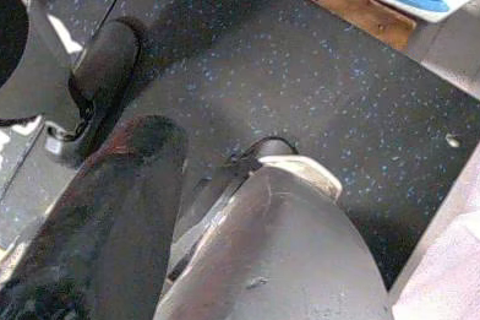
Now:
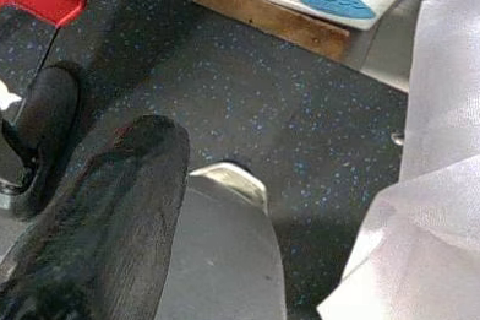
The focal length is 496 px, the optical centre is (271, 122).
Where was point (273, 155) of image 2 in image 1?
[323, 138]
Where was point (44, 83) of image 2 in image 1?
[106, 37]
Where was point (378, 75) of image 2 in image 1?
[439, 71]
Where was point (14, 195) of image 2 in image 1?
[65, 142]
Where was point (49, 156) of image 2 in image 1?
[102, 109]
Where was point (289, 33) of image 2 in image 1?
[355, 17]
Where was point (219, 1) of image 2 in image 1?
out of view
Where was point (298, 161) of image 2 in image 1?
[346, 148]
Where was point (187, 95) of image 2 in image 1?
[245, 66]
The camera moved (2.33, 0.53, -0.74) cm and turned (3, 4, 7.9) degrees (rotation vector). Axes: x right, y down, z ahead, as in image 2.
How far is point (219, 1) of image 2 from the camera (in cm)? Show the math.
Same point in image 1: out of view, so can't triangulate
Depth ≈ 73.0 cm
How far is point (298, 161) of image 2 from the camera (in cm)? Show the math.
Same point in image 1: (346, 148)
Lens distortion: small
With the camera's turn undone = (346, 148) rotated by (-3, -4, -7.9) degrees = (316, 166)
Parallax in x = 316 − 298 = 18 px
Pixels from centre = 316 − 271 = 45 px
Depth = (focal length × move right − pixels from centre × move ahead) ÷ parallax = (496 × 2.33 − 45 × (-0.74)) ÷ 18 = (1155.68 − (-33.3)) ÷ 18 = 1188.98 ÷ 18 = 66.1 cm
